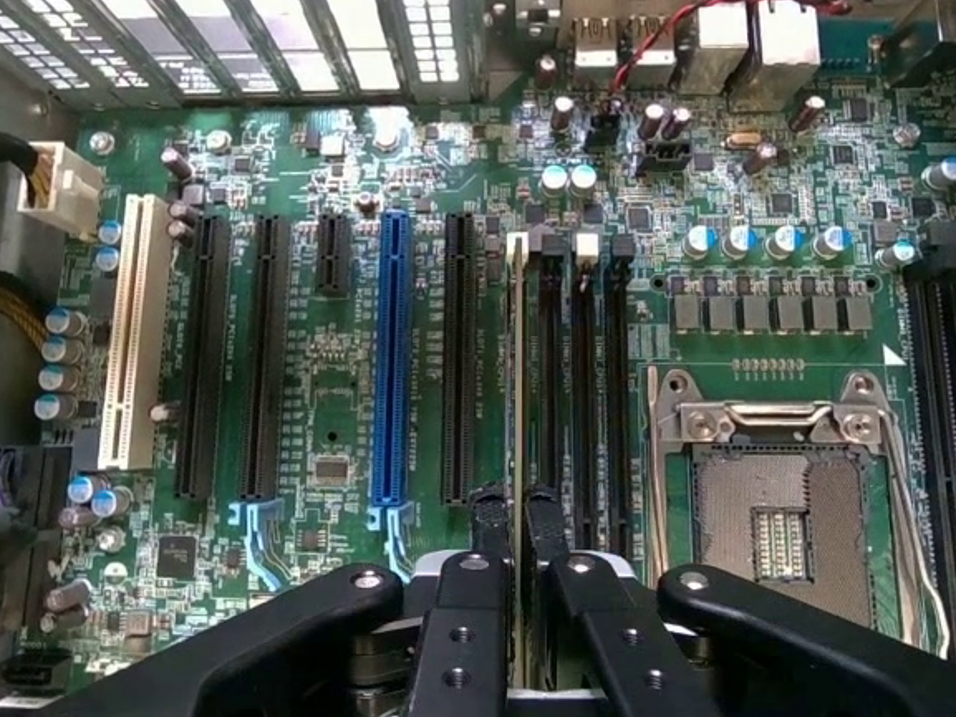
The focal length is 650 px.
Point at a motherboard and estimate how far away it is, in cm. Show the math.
Location: (338, 320)
Opposite edges: (50, 374), (914, 336)
Size in pixels = sqrt((914 - 50)**2 + (374 - 336)**2) = 865 px
True size ~ 26.9 cm
Depth = focal length * true size / size in pixels = 650 * 26.9 / 865 = 20.2 cm
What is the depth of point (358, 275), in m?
0.21
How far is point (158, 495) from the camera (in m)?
0.20
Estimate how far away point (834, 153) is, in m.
0.21
